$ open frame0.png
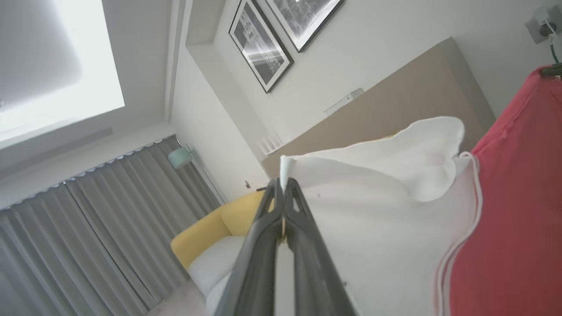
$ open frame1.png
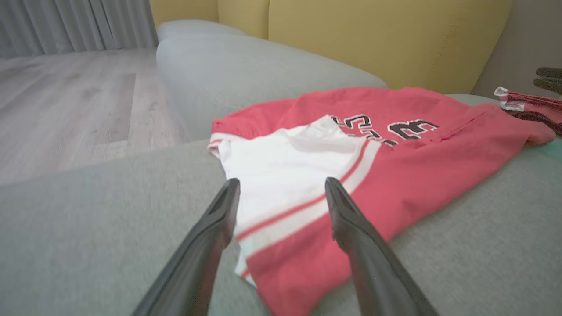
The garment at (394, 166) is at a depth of 0.17 m.
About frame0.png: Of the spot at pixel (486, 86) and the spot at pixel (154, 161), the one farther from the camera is the spot at pixel (154, 161).
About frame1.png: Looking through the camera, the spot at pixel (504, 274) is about 0.12 m away.
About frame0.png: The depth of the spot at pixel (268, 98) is 1.87 m.
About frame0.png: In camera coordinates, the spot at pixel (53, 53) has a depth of 1.52 m.
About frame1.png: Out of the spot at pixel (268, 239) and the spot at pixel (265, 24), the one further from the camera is the spot at pixel (265, 24).
